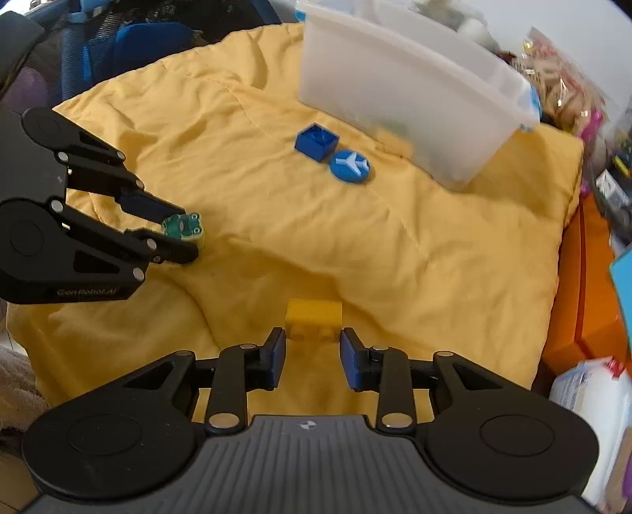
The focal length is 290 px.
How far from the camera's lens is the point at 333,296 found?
7.90 inches

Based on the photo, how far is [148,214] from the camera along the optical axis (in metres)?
0.178

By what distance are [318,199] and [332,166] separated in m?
0.042

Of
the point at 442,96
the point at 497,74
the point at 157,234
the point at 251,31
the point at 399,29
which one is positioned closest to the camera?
the point at 157,234

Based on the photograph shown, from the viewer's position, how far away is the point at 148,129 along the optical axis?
0.806 feet

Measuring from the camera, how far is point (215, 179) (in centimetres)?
23.7

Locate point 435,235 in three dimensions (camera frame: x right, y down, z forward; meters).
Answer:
(0.110, -0.028, 0.250)

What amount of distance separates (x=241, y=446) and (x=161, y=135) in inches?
11.58

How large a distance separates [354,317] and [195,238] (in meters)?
0.120

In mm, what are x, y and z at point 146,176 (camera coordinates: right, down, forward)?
(-149, -81, 225)

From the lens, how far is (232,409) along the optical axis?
0.198 feet

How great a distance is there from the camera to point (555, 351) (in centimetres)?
21.0

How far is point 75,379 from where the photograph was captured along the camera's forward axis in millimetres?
126

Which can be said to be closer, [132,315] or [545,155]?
[132,315]

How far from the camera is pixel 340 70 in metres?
0.263

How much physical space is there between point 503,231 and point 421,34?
28.4 cm

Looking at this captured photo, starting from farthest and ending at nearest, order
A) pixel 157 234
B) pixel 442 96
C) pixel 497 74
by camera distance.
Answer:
pixel 497 74 > pixel 442 96 > pixel 157 234

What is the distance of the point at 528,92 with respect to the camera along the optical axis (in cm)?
22.5

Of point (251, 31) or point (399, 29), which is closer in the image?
point (399, 29)

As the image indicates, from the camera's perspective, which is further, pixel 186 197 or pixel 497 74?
pixel 497 74

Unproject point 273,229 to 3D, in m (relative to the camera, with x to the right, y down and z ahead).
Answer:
(-0.031, -0.029, 0.223)

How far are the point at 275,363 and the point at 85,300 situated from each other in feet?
0.309

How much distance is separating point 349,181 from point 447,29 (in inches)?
10.83
